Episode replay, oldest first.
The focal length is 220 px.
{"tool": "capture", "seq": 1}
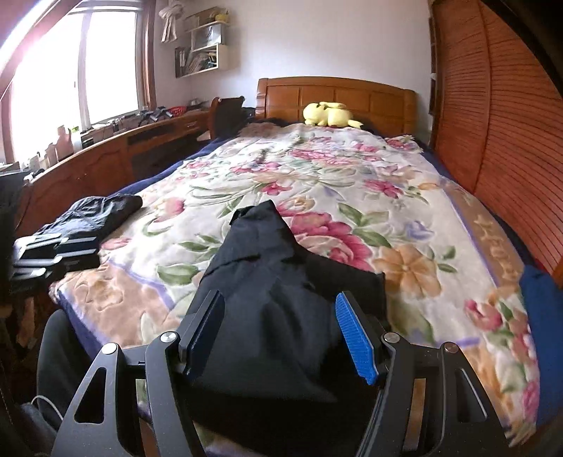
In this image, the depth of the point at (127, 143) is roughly 1.00 meters.
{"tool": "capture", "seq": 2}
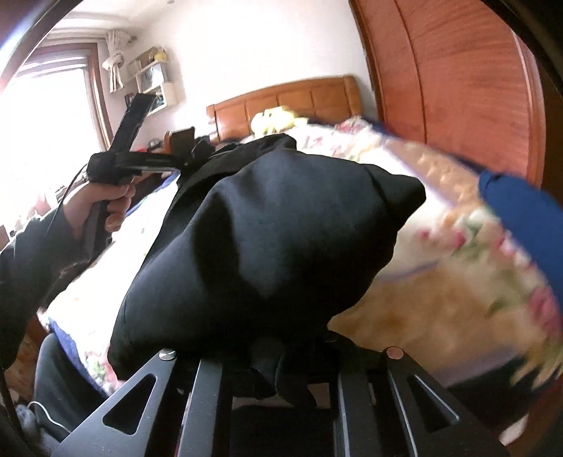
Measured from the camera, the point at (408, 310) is 0.19 meters away.
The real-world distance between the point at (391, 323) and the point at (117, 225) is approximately 0.31 meters.
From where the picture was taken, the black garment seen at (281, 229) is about 0.08 meters away.
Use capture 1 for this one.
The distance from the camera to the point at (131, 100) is 1.24 meters.
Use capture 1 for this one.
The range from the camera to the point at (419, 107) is 1.31 meters.
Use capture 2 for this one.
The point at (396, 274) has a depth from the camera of 0.24 meters.
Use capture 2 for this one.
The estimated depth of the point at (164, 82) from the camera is 1.50 meters.
